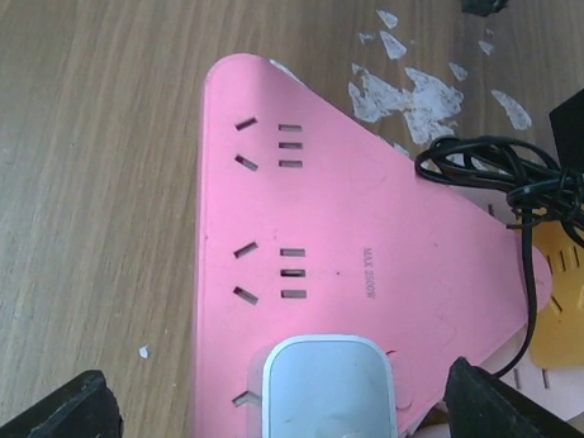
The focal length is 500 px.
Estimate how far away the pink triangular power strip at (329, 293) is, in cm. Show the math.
Real size ~ 10.3 cm
Endpoints: (195, 290), (524, 299)
Size in pixels = sqrt((524 - 195)**2 + (299 - 290)**2) = 329 px
Depth = focal length * real size / size in pixels = 500 * 10.3 / 329 = 15.7 cm
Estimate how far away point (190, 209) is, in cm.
20.5
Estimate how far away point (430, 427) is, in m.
0.196
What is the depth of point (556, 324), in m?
0.175
